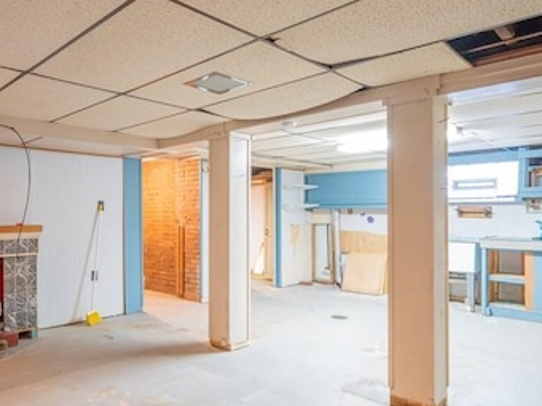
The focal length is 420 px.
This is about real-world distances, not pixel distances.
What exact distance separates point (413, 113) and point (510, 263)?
4.58 meters

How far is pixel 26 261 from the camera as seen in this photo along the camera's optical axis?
4262 millimetres

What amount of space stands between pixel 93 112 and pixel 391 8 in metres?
2.57

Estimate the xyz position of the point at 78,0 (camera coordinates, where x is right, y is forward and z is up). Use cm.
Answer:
(-79, 168, 83)

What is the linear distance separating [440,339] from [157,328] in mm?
3188

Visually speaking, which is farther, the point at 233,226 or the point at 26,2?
the point at 233,226

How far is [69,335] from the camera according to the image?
448cm

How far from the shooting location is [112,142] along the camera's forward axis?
14.2 feet

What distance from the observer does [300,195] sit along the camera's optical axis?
838cm

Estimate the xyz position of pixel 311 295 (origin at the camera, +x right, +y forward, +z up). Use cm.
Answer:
(63, 700, -153)

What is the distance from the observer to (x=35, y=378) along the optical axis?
3.24 metres

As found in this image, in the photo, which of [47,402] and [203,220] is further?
[203,220]

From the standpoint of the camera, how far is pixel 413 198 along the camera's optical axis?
9.62ft

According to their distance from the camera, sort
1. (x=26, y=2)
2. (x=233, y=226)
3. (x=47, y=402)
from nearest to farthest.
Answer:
(x=26, y=2), (x=47, y=402), (x=233, y=226)

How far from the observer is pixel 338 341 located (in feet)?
14.8

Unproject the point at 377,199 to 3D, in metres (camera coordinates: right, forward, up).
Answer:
(1.73, 7.31, 0.04)

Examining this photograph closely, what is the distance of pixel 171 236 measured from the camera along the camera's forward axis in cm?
676

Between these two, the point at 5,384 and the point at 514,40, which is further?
the point at 5,384

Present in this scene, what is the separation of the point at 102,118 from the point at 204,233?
2.99 metres

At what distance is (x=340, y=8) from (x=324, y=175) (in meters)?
6.32

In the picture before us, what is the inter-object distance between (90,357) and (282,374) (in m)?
1.82

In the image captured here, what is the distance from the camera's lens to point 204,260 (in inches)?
253

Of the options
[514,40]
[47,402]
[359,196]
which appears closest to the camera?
[514,40]
